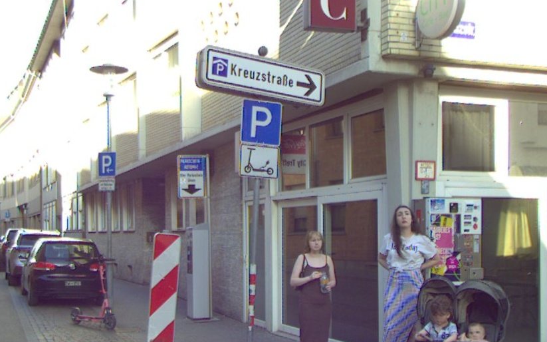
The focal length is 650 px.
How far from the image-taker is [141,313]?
19.2 feet

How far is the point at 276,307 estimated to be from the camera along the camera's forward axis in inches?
393

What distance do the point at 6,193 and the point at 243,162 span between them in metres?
61.7

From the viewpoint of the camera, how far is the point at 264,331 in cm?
967

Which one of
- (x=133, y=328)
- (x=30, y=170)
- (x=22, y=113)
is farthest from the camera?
(x=22, y=113)

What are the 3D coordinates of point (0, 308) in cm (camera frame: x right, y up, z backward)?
(-525, -251, -1190)

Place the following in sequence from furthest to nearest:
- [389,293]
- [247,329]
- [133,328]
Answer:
1. [247,329]
2. [389,293]
3. [133,328]

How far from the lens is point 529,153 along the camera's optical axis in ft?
80.0

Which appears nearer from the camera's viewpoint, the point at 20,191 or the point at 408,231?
the point at 408,231

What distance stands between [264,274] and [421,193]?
12.4 feet

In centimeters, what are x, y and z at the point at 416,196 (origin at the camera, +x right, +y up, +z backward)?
(147, -27, -710)

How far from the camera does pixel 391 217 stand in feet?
22.4

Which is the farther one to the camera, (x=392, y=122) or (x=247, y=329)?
(x=247, y=329)

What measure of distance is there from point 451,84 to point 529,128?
57.6ft

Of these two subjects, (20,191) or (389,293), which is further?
(20,191)

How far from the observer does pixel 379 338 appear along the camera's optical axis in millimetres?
6616

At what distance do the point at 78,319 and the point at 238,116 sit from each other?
6.46 meters

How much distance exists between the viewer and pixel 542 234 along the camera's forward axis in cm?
827

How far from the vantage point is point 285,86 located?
6.73 meters

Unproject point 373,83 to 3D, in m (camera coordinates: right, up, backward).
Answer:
(1.11, 0.94, -7.81)

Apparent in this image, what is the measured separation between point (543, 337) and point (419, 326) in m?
3.38

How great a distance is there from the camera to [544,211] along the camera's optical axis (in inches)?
328

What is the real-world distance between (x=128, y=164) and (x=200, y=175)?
5309 millimetres
